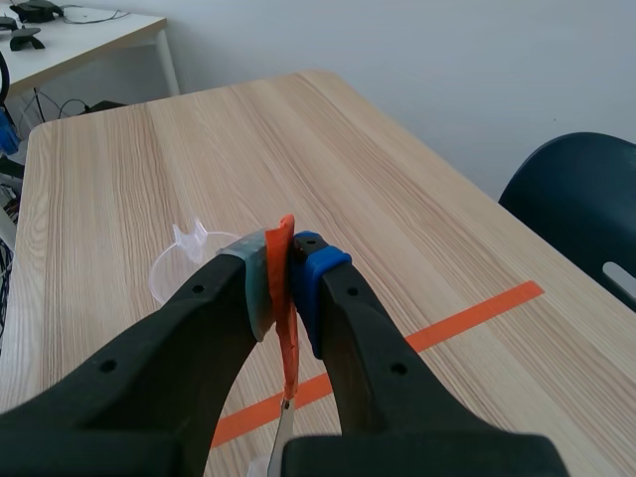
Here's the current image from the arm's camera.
I want to know how far the orange-red tag at (287, 298) is from the camera. (in inches) Return JSON.
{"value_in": 4.6}
what depth is point (556, 218) at
(in inches) Return JSON.
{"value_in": 21.9}
Give the 3D distance separating the orange-red tag at (287, 298) and point (370, 247). (in inches) Return JSON.
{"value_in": 14.1}
